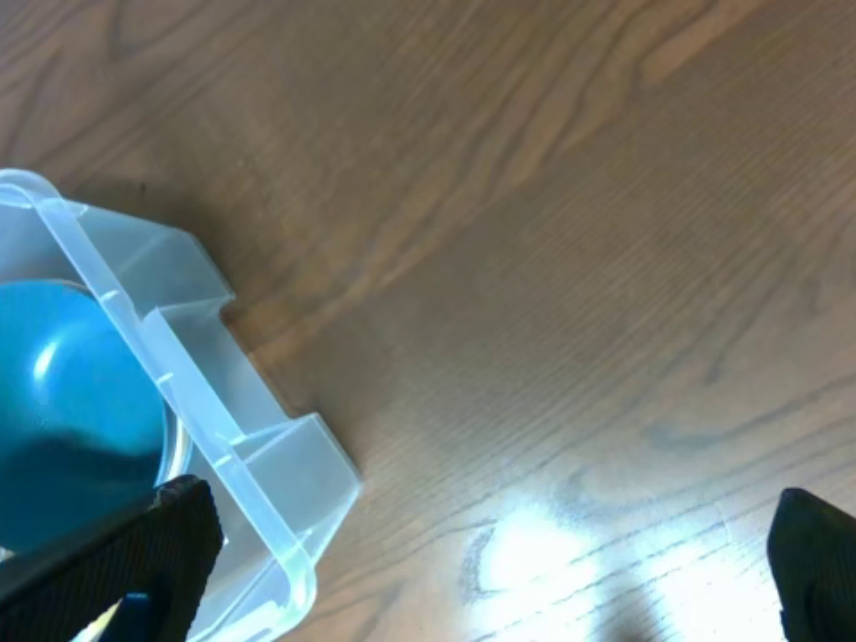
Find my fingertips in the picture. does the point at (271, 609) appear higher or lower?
Lower

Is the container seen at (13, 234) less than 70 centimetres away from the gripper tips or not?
Yes

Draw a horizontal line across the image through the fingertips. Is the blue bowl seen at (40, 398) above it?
Yes

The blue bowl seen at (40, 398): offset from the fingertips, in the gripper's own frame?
31.6 centimetres left; 14.8 centimetres down; 27.0 centimetres forward

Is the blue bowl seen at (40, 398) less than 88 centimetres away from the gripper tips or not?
Yes

